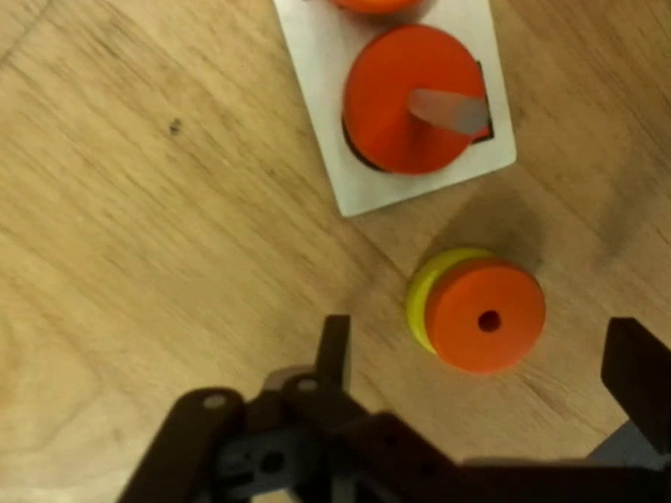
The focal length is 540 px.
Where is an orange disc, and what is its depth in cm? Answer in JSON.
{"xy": [487, 300], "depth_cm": 15.8}
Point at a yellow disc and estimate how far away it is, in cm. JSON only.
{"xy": [452, 257], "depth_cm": 16.7}
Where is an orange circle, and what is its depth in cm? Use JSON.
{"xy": [415, 57], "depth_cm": 13.2}
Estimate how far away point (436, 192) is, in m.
0.167
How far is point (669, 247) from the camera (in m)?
0.186
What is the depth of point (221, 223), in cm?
15.9
